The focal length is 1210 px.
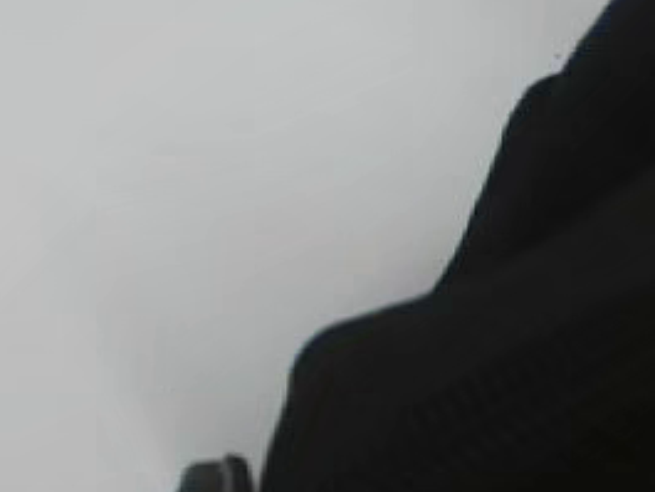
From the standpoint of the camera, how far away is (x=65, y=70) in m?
0.401

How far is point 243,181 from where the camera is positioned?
0.376 meters

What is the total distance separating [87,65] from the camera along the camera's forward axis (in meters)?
0.403

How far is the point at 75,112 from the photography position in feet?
1.274

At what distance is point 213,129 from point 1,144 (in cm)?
6.7

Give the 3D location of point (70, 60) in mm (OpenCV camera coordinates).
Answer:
(-87, -62, 404)

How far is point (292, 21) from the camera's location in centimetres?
42.9

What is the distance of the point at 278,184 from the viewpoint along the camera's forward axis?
1.236 feet

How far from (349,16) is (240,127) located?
0.070 metres

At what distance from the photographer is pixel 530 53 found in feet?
1.407

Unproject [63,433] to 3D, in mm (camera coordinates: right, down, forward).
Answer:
(-69, 49, 312)

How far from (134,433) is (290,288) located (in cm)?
6.5

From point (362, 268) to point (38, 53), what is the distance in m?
0.137

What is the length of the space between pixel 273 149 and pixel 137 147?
43 mm

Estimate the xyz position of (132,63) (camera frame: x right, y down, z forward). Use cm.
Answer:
(-6.6, -6.2, 40.6)

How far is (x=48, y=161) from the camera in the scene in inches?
14.68

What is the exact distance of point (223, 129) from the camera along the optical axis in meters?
0.390
